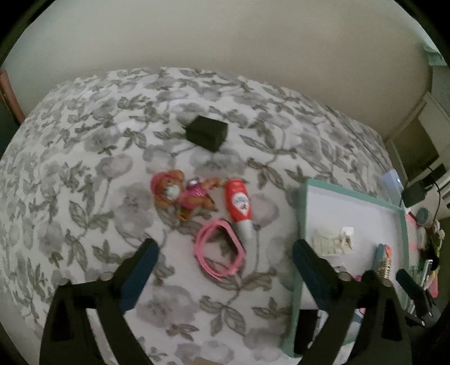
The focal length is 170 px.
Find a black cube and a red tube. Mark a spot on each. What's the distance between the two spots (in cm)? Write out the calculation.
Black cube: at (208, 133), depth ≈ 22.9 cm
Red tube: at (239, 209), depth ≈ 19.8 cm
Offset in the image plane ≈ 10.8 cm
Depth offset = 22.9 - 19.8 = 3.1 cm
Distance = √(offset in the image plane² + depth offset²) = √(10.8² + 3.1²) = 11.2 cm
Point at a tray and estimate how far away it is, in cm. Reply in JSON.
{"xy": [302, 213], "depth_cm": 20.2}
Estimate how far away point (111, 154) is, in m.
0.231
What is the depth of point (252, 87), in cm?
34.6
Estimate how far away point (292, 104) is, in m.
0.337
